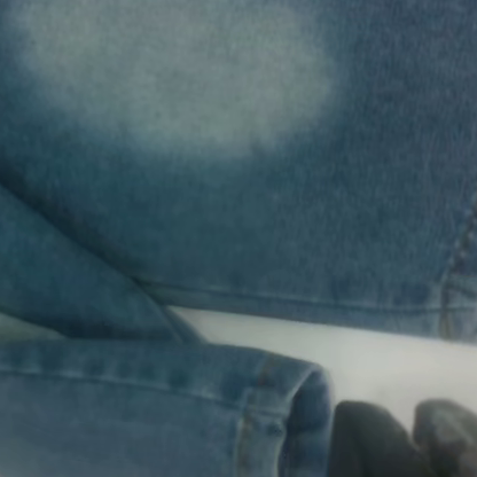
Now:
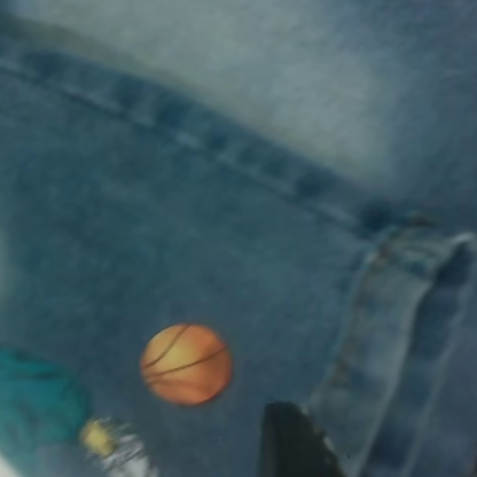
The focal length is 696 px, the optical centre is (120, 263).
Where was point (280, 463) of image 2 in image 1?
on the gripper
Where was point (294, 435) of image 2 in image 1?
on the gripper
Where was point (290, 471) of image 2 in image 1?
on the gripper
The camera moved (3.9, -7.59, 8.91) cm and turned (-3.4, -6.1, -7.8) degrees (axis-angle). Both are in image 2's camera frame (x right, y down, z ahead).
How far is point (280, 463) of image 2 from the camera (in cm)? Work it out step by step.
In image 1: it moves with the camera, so can't triangulate
Depth ≈ 10.2 cm
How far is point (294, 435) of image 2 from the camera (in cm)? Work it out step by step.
In image 1: it moves with the camera, so can't triangulate
Depth ≈ 10.9 cm
